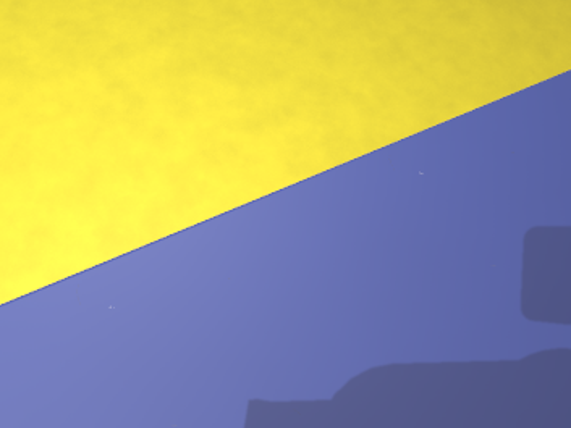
How far from the camera would you say point <557, 176> is? Measure in mm. 331 millimeters
How far from the camera would you say point <141, 183> is? Measure in mm. 1122 millimeters
How far from the camera would you say point <342, 86> is? Measure in mm. 1305 millimeters
How far from the camera would you say point <515, 343> is? Measure in mm. 284 millimeters
